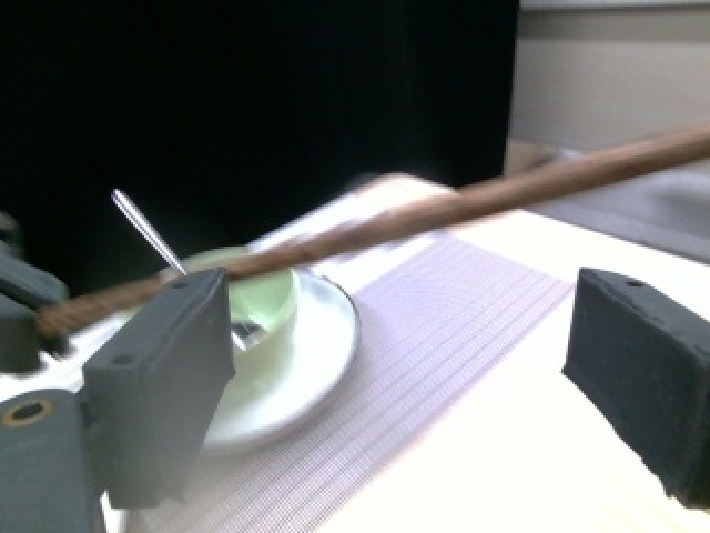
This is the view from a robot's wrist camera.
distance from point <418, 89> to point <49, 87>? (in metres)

about 1.0 meters

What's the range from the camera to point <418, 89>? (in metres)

about 1.5 meters

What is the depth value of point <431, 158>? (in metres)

about 1.6 meters

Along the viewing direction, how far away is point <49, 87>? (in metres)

about 1.0 meters

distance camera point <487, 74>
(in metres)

about 1.3 meters

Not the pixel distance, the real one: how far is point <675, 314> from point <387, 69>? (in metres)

about 1.6 meters

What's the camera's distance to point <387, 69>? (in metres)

about 1.5 meters

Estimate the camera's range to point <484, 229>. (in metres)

about 0.5 meters

